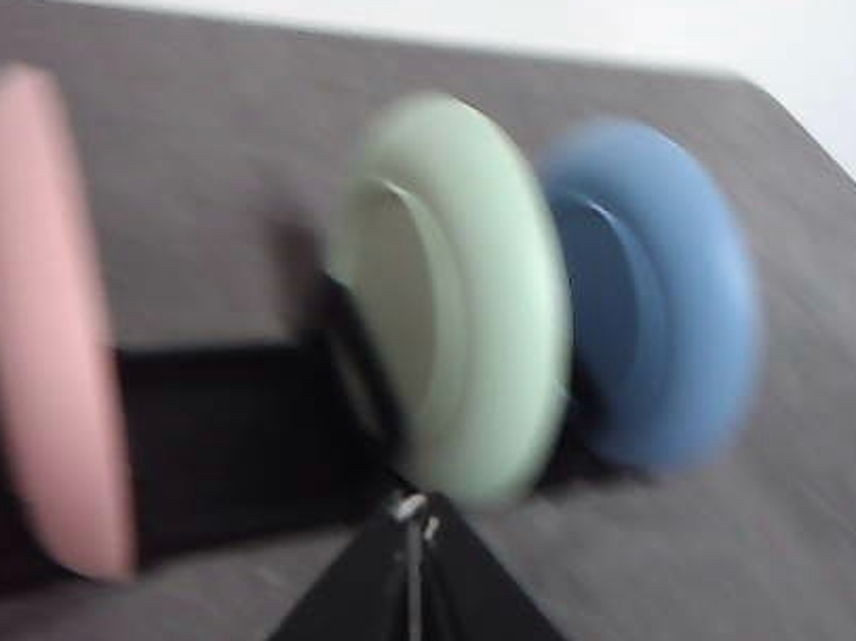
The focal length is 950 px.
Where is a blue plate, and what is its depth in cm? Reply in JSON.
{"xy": [667, 325], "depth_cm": 45.1}
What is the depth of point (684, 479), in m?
0.617
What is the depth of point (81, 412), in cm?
29.4
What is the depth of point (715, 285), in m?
0.433
